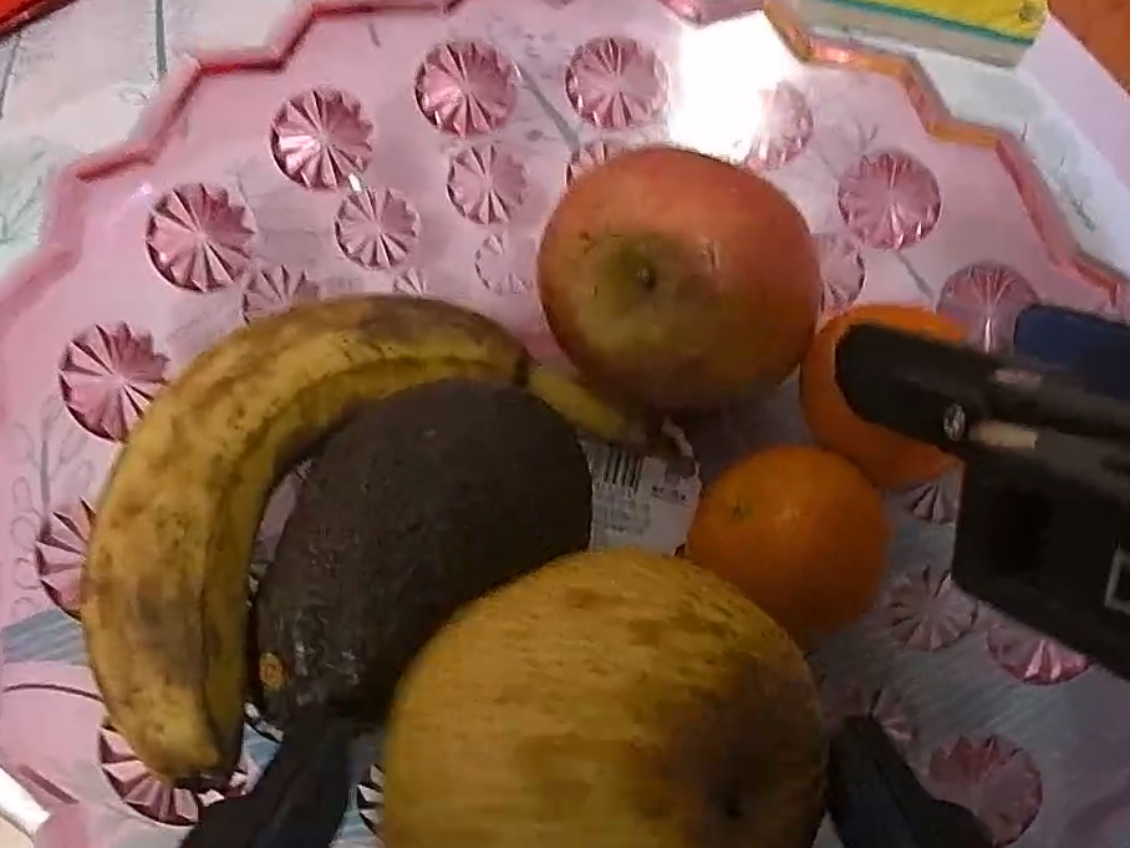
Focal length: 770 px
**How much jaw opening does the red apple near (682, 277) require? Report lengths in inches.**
2.6in

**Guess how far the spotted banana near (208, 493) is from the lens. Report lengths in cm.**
12.5cm

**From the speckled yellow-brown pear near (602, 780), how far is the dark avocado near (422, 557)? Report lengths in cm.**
6.6cm

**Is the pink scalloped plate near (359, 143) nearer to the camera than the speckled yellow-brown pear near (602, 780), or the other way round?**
the speckled yellow-brown pear

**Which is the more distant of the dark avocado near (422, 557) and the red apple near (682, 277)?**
the red apple

